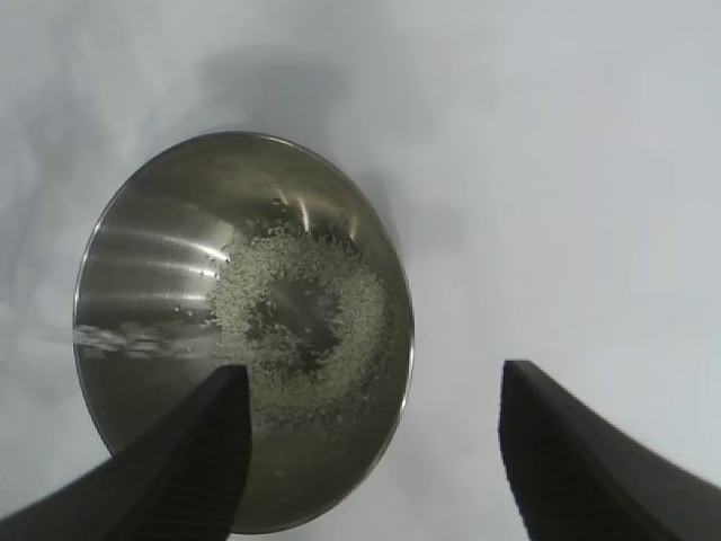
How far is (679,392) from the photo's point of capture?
31.3cm

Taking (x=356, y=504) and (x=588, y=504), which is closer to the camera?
(x=588, y=504)

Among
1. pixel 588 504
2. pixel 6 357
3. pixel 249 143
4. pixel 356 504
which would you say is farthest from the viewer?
pixel 6 357

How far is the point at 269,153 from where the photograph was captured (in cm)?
31.4

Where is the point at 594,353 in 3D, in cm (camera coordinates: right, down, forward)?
(12.9, 5.4, 32.7)

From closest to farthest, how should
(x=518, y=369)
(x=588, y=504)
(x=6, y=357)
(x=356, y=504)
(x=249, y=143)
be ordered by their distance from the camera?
(x=588, y=504), (x=518, y=369), (x=249, y=143), (x=356, y=504), (x=6, y=357)

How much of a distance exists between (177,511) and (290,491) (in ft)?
0.792

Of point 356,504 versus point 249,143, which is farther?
point 356,504

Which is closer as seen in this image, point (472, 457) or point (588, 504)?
point (588, 504)

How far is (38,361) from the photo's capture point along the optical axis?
432 millimetres

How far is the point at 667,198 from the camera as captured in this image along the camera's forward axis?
0.323 meters

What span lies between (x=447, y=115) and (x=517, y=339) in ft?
0.470

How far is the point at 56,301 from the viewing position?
43.2 cm

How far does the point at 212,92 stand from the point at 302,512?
11.08 inches

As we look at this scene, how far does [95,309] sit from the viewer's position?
33.2 cm

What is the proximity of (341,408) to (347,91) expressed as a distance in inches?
7.98

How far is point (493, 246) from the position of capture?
1.136 ft

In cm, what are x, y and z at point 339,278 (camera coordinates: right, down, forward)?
(-1.6, 1.4, 36.4)

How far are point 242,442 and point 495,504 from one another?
0.264 m

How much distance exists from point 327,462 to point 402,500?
6.6 cm

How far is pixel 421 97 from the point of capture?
1.201ft

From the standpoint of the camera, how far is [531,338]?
33.6 cm

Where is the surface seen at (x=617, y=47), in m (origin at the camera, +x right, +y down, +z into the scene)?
(0.146, -0.121, 0.336)
